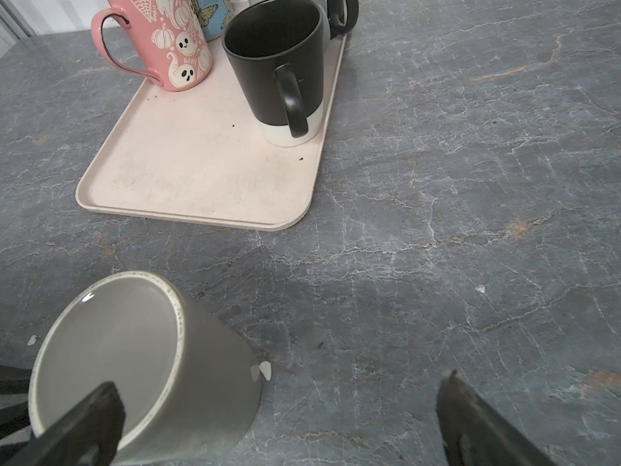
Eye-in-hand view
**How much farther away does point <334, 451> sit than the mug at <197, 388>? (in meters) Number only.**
0.062

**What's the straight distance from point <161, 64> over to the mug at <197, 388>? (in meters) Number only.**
0.370

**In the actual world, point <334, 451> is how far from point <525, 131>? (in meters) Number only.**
0.294

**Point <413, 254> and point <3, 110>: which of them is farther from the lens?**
point <3, 110>

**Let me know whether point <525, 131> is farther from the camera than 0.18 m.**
Yes

